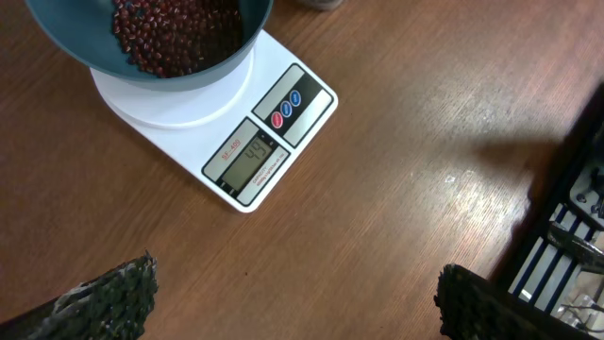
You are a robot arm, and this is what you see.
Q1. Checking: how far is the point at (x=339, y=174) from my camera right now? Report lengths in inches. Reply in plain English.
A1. Depth: 12.7 in.

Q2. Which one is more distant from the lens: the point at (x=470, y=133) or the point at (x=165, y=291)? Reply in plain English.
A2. Looks like the point at (x=470, y=133).

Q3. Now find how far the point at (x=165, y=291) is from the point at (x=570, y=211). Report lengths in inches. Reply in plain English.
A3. About 17.2 in, straight-line.

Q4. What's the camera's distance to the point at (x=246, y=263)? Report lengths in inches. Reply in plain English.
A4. Estimated at 11.7 in.

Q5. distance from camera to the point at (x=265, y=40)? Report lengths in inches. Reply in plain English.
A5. It's about 11.9 in away.

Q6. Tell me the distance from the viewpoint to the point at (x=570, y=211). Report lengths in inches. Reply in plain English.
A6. About 13.3 in.

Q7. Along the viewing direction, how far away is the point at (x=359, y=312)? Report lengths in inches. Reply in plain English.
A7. Depth: 12.2 in.

